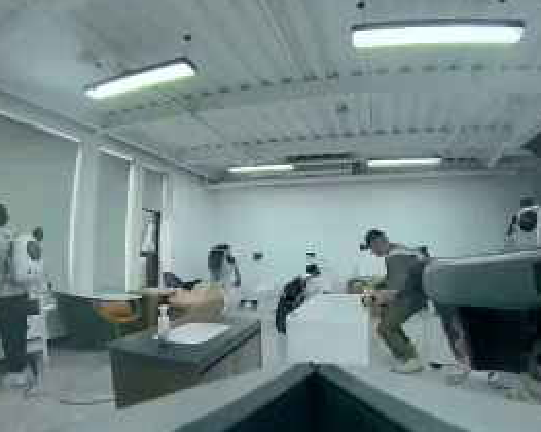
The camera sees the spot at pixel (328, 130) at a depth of 4.3 meters.
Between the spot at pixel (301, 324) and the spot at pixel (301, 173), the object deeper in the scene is the spot at pixel (301, 173).
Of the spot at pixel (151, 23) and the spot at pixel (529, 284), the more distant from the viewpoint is the spot at pixel (151, 23).
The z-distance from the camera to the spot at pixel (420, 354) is 2.9 meters.
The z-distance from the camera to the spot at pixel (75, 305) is 3.1 meters.
